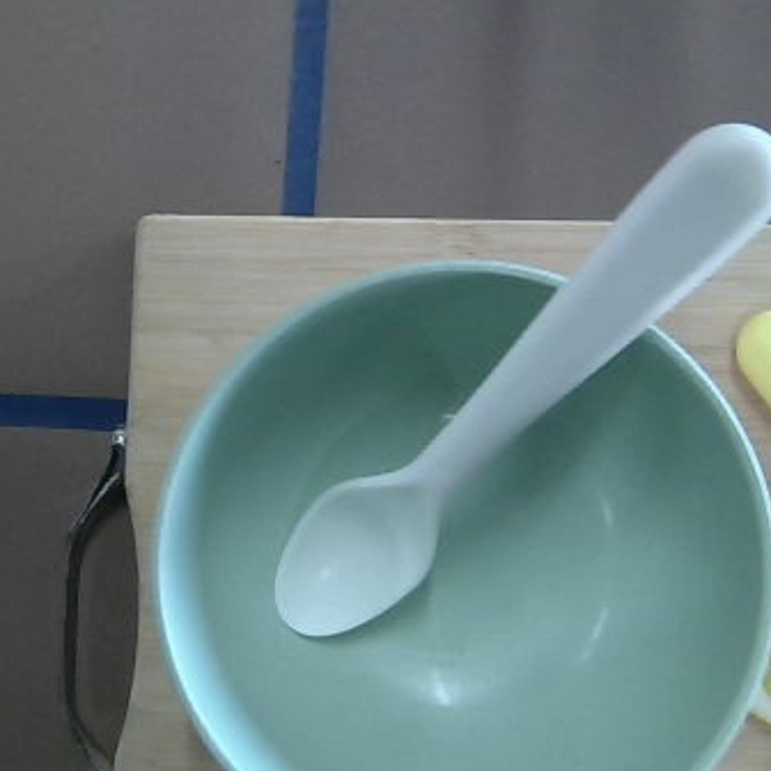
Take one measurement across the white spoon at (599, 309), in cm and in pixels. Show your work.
Physical size ≈ 16.2 cm
Edges: (287, 622), (770, 138)
Apparent size = √((770 − 287)² + (622 − 138)²) = 684 px
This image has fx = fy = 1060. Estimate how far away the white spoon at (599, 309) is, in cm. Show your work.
Depth = focal length × physical size ÷ apparent size = 1060 × 16.2 ÷ 684 = 25.1 cm
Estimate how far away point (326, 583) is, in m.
0.279
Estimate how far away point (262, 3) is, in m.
0.327
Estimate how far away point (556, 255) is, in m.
0.308
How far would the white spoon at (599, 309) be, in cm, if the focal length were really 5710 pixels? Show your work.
Depth = focal length × physical size ÷ apparent size = 5710 × 16.2 ÷ 684 = 135.2 cm
